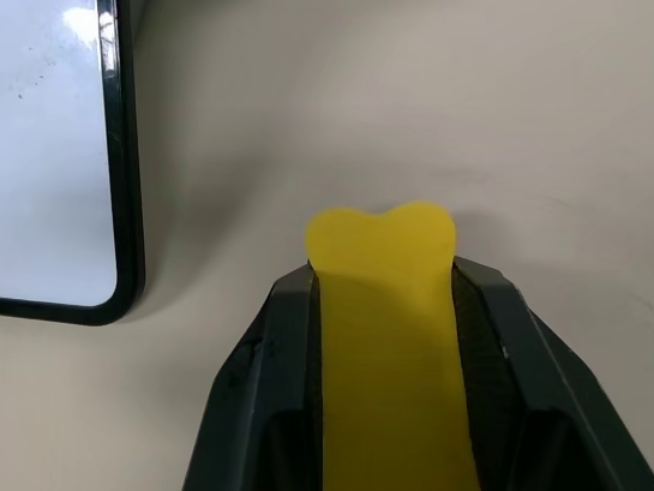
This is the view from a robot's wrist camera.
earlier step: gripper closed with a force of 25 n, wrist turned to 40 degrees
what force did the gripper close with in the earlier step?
it closed with a force of 25 n.
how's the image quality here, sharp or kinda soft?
it's a bit soft and grainy, with fairly dim light.
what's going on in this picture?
a yellow object with a two-bumped top sits between dark gripper fingers over a pale surface, with part of a black-framed, whitish panel at the upper left.
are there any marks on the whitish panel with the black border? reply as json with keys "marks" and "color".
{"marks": "small specks", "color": "dark"}
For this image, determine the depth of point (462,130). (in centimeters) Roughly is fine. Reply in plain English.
Around 12 centimeters.
